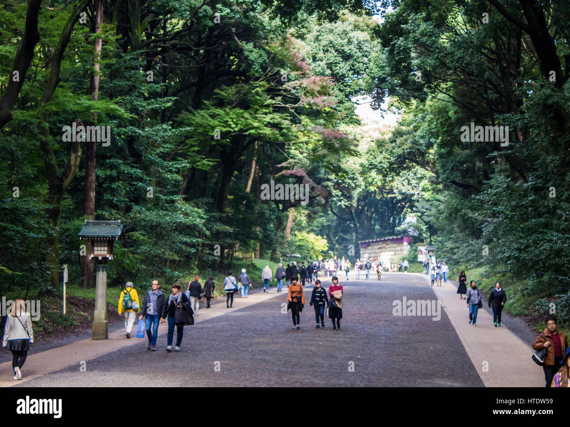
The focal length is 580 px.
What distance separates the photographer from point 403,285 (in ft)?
131

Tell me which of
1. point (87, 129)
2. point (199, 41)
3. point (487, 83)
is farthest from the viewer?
point (199, 41)

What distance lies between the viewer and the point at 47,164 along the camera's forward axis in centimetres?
1867

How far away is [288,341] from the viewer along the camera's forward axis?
15.0 meters

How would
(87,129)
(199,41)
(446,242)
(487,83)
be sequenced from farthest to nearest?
1. (446,242)
2. (199,41)
3. (487,83)
4. (87,129)

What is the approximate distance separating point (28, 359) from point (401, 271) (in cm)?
6342

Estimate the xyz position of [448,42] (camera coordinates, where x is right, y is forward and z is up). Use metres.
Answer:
(7.05, 24.92, 7.39)

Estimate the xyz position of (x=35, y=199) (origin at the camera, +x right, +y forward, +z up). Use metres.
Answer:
(-7.01, 16.17, 0.39)

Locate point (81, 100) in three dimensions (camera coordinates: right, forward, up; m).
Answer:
(-6.46, 18.31, 3.58)

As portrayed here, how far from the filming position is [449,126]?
30.7m

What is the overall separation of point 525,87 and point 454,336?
24.6ft

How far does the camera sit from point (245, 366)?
11336 millimetres

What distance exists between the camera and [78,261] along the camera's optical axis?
25.0 metres

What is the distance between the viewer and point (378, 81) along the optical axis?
28.7 m

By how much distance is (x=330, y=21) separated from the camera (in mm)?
19313

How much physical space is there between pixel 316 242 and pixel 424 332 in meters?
42.2

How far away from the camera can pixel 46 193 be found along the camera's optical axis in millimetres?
18341

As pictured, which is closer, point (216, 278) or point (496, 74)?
point (496, 74)

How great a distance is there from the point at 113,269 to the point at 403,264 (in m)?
52.2

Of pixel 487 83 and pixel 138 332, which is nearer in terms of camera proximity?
pixel 138 332

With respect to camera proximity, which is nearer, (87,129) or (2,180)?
(2,180)

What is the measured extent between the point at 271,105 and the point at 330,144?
13.3 feet

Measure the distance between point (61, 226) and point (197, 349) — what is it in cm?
892
